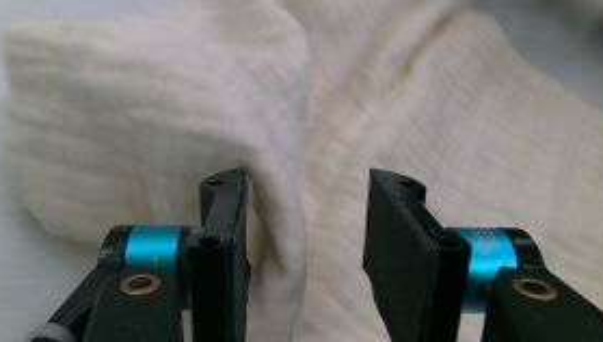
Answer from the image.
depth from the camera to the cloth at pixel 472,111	0.238 meters
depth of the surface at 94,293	0.068 meters
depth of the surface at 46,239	0.130 meters
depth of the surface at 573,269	0.205 meters
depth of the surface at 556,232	0.213 meters
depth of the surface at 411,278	0.083 meters
